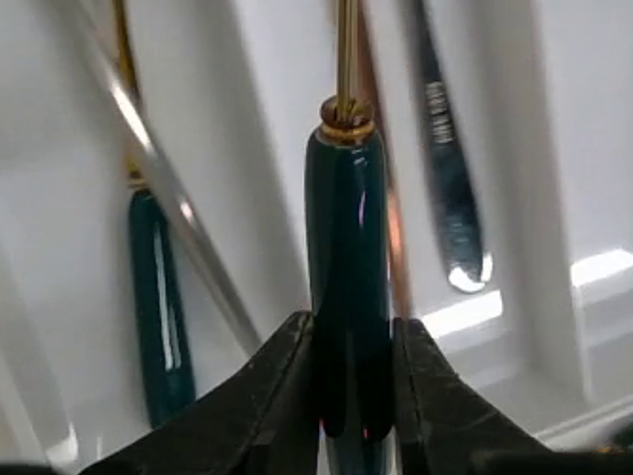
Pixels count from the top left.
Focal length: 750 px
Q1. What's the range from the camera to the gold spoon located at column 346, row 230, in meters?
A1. 0.111

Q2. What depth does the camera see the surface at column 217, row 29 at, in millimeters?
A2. 213

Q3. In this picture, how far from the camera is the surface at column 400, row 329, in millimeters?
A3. 131

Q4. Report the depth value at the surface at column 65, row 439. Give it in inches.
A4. 9.2

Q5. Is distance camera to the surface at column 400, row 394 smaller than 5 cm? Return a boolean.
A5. False

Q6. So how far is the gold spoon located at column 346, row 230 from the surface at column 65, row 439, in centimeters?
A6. 15.9

